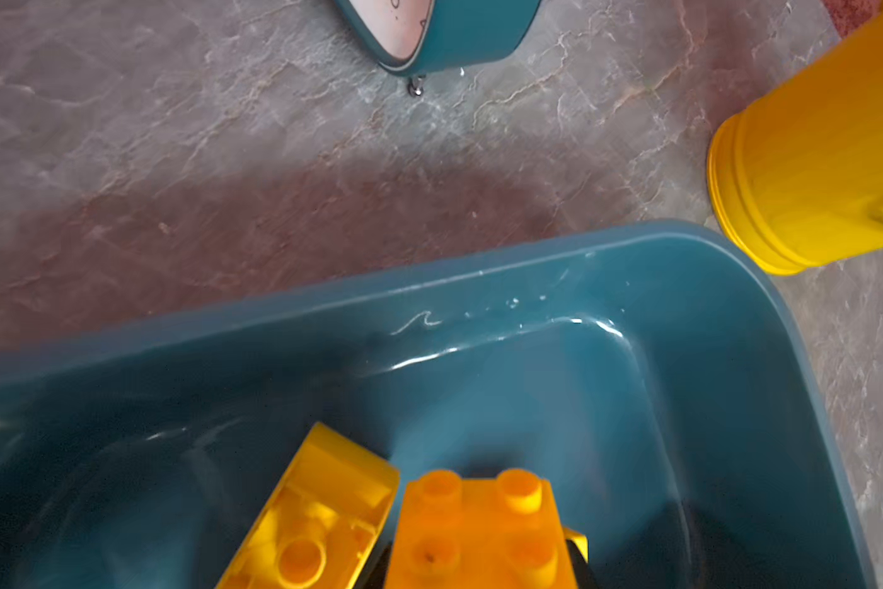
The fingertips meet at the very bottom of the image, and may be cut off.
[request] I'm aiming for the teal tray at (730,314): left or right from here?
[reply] Hmm, right.
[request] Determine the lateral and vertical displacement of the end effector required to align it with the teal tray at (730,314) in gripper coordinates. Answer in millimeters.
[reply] The gripper should go 90mm right and 23mm up.
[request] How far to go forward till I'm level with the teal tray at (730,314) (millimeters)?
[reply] 72mm along the approach axis.
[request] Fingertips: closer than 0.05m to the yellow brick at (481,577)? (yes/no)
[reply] Yes
